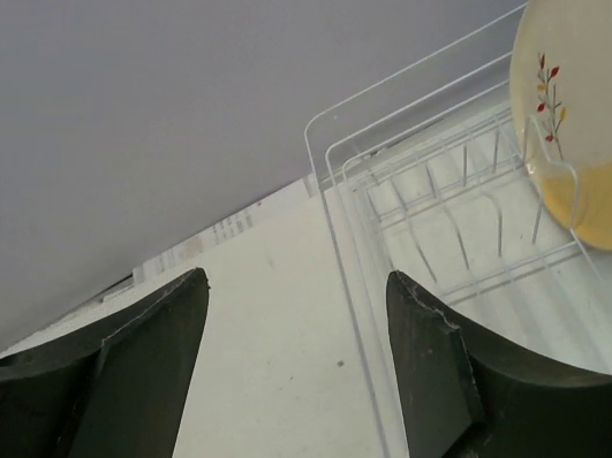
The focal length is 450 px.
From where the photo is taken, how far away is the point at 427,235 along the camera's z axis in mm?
465

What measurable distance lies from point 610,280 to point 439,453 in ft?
1.157

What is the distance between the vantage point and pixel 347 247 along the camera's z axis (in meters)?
0.508

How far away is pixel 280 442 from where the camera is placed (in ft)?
1.421

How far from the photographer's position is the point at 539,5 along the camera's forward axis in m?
0.347

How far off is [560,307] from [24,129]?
1.786 ft

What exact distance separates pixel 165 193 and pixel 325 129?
0.224m

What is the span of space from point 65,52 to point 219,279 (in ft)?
0.990

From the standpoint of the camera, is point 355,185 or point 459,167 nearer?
point 459,167

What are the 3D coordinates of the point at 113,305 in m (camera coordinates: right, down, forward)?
(-0.284, 0.113, 0.668)

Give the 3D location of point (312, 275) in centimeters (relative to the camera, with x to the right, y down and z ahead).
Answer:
(0.8, 5.3, 51.2)

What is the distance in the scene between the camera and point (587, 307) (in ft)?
1.180

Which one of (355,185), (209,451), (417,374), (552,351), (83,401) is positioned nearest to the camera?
(83,401)

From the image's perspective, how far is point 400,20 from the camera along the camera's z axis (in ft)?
1.502

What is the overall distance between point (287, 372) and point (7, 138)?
0.383 meters

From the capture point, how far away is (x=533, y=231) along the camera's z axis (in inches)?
16.22

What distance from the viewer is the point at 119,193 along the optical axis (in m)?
0.575

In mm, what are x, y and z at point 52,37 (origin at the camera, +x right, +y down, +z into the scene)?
(-227, -172, 406)

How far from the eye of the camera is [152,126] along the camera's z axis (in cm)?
50.4

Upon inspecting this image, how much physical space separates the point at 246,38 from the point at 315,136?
0.156 metres

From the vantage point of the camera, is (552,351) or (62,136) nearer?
(552,351)

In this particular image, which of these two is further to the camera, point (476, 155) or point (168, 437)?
point (476, 155)

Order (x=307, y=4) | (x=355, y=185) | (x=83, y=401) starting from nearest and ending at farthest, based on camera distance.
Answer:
1. (x=83, y=401)
2. (x=307, y=4)
3. (x=355, y=185)
